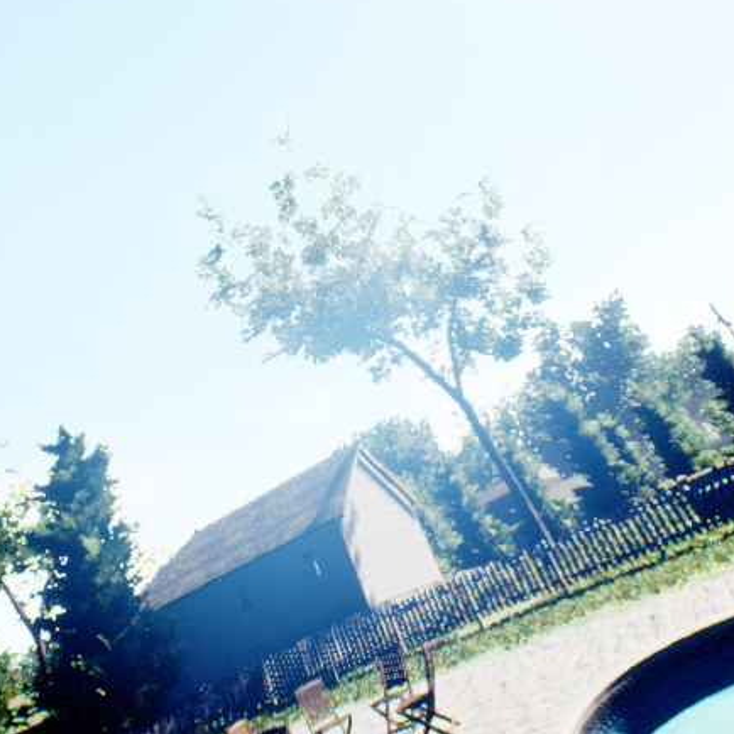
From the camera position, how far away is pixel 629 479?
41.6 metres

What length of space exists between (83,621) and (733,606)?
64.9 feet

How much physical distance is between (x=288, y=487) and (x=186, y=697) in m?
16.9

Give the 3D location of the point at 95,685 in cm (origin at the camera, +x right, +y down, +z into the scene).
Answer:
(-893, 1036, 1811)

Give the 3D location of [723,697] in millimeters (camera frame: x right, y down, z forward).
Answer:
(4500, 4171, 7432)

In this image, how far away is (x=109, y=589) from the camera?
1913 centimetres

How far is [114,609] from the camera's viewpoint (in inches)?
790

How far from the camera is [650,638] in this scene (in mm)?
8236

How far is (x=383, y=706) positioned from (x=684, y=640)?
20.8 ft

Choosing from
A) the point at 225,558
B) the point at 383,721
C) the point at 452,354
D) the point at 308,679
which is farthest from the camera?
the point at 225,558

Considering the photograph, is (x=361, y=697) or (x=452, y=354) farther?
(x=452, y=354)

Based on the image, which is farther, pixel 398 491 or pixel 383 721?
pixel 398 491

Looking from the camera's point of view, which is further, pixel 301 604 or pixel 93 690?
pixel 301 604

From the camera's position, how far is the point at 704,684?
7492mm

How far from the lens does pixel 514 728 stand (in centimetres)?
708

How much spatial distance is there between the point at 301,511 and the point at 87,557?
14184mm

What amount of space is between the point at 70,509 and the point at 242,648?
51.8 feet

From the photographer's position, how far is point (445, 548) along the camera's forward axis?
6722 cm

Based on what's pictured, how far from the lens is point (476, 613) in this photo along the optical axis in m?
16.4

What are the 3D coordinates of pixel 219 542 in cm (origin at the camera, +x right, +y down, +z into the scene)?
(-1011, 1173, 3714)

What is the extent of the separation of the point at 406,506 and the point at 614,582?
25634 mm

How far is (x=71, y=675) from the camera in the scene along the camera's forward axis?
18.3 m

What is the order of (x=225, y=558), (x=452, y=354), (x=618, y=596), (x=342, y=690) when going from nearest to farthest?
(x=618, y=596)
(x=342, y=690)
(x=452, y=354)
(x=225, y=558)
